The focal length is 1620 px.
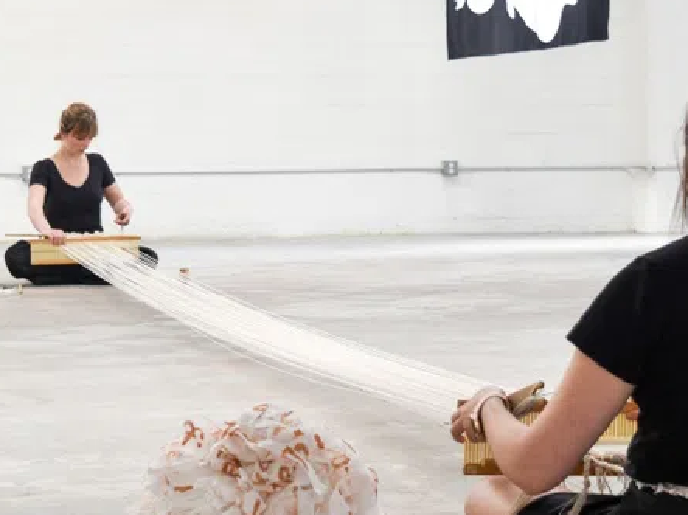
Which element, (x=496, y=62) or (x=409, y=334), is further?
(x=496, y=62)

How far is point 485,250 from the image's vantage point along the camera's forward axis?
1204 centimetres

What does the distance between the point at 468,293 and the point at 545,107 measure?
651 cm

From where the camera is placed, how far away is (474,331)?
6.53 m

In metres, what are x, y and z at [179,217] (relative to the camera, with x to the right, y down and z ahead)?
(-1.41, -0.34, 13.85)

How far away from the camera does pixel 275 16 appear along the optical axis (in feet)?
45.9

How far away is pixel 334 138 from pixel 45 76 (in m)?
2.52

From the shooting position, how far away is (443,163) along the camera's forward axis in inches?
563

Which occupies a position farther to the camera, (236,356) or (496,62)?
(496,62)

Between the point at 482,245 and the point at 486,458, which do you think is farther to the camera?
the point at 482,245

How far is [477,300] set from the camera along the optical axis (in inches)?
313

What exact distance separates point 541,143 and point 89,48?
4.07 metres

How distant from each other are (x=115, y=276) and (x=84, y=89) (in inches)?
262

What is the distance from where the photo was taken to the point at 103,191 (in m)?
8.62

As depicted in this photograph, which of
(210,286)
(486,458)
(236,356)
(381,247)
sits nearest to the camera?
(486,458)

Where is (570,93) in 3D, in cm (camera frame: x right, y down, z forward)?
(204, -147, 1456)

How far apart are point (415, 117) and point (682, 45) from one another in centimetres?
251

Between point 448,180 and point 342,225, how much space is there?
3.38 ft

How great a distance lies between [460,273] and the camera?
32.0ft

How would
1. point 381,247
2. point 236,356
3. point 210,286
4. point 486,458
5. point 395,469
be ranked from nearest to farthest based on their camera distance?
point 486,458, point 395,469, point 236,356, point 210,286, point 381,247

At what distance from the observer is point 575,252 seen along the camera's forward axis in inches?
463

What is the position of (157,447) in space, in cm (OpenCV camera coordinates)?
(-46, 47, 397)

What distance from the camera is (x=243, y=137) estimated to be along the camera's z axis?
14.0 m
